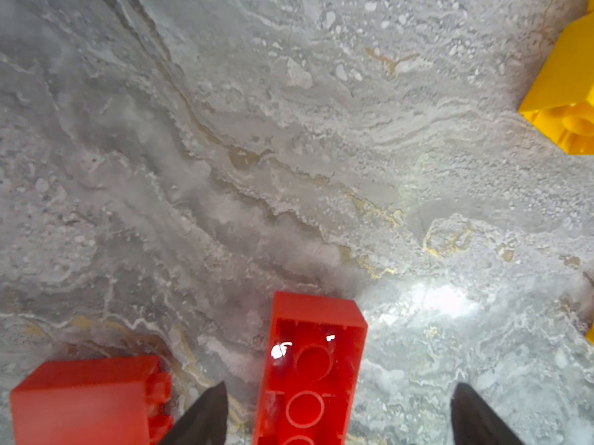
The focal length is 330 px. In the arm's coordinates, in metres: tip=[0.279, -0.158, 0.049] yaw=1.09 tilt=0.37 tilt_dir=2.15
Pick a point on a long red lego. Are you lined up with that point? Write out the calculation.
Long red lego: at (319, 326)
Going straight down, the gripper lands at: (326, 365)
Offset right in the image ≈ -0.003 m
Offset up in the image ≈ 0.012 m
Image right, in the arm's axes = (cos(yaw), sin(yaw)) = (cos(1.09), sin(1.09)) = (0.462, 0.887)
Image up, in the arm's axes = (-sin(yaw), cos(yaw)) = (-0.887, 0.462)
Move = offset right * image right + offset up * image up = -0.003 * (0.462, 0.887) + 0.012 * (-0.887, 0.462) = (-0.012, 0.003) m
New position = tip + move = (0.279, -0.158) + (-0.012, 0.003) = (0.267, -0.155) m
Distance to move = sqrt((-0.012)^2 + 0.003^2) = 0.012 m
Lined up (within 0.02 m)? 0.012 < 0.02, so yes
